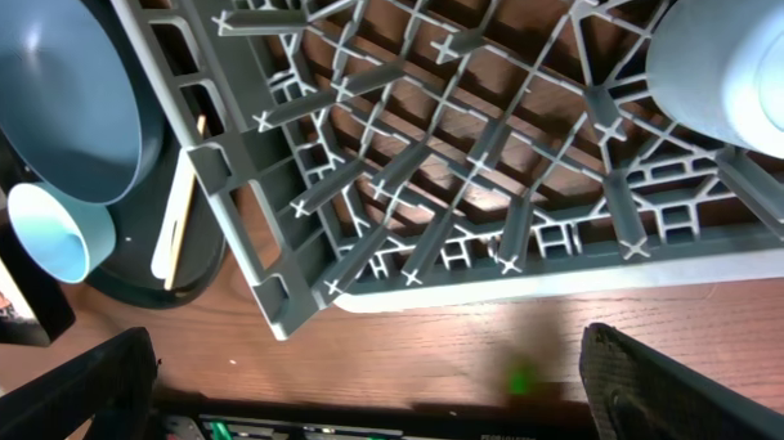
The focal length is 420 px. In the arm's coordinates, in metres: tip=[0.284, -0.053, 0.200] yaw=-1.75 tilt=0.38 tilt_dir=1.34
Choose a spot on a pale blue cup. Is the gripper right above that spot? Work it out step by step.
Pale blue cup: pixel (720, 67)
Going straight down, the gripper lands at: (488, 142)
Gap right in the image ≈ 0.083 m
Gap up in the image ≈ 0.058 m
Image right, in the arm's axes = (cos(yaw), sin(yaw)) = (cos(-1.75), sin(-1.75)) = (-0.178, -0.984)
Image up, in the arm's axes = (-sin(yaw), cos(yaw)) = (0.984, -0.178)
Move = gap right · image right + gap up · image up = 0.083 · (-0.178, -0.984) + 0.058 · (0.984, -0.178) = (0.042, -0.092) m
Goal = tip + move = (0.284, -0.053) + (0.042, -0.092) = (0.326, -0.145) m
Length of the move = √(0.042² + (-0.092)²) = 0.101 m
Lined up (within 0.02 m)? 0.101 ≥ 0.02, so no
